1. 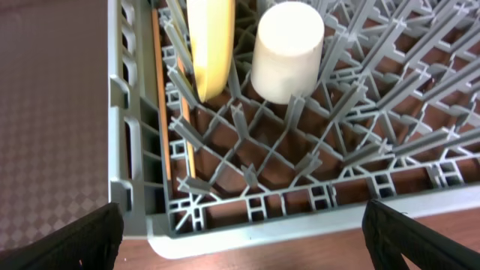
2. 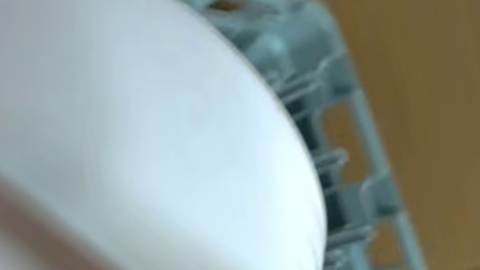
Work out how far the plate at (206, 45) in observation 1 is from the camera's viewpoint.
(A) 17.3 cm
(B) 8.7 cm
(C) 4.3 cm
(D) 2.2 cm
(A)
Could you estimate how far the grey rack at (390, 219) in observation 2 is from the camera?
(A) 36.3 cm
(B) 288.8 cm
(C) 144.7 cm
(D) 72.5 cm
(A)
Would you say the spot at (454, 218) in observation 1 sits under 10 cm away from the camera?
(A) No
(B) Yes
(A)
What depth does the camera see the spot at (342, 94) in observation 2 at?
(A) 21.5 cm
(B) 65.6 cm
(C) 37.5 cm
(C)
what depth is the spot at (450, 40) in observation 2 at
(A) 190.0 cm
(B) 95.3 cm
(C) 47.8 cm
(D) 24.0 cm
(C)
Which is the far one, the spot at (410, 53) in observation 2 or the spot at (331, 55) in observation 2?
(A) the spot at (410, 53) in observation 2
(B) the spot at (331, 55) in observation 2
(A)
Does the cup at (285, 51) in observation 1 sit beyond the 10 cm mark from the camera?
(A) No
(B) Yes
(B)
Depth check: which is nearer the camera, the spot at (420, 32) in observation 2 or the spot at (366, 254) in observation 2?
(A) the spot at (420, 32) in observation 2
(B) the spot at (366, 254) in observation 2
(B)
